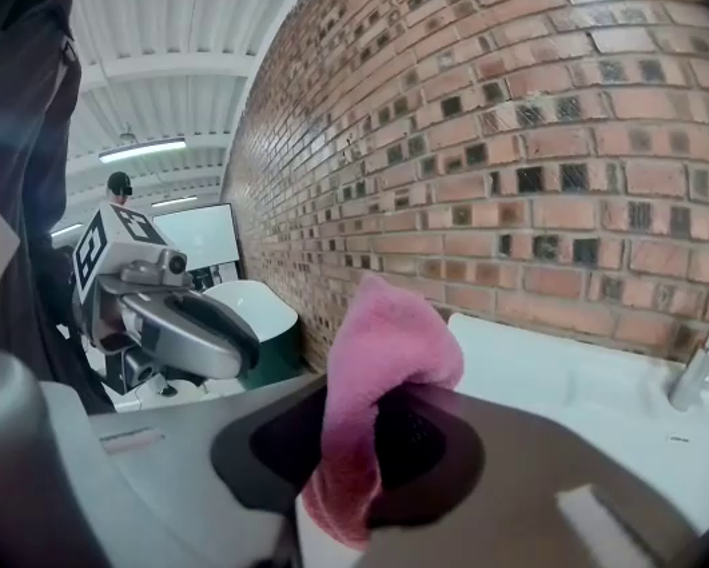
Could you tell me how far apart the point at x=237, y=179 and the point at x=214, y=111 really are? Report lengths in cm. 121.9 cm.
Of the point at x=214, y=111 and the point at x=521, y=197, which one is farther from the camera? The point at x=214, y=111.
Calculate the distance from the point at x=261, y=126 to the point at x=258, y=246. Report lengths in cm. 115.0 cm.
Quick one: depth of the point at x=237, y=179? Report lengths in cm. 228.7 cm.
Tell me the distance from the camera to the point at x=313, y=183. Report lengths in cm. 83.1 cm.
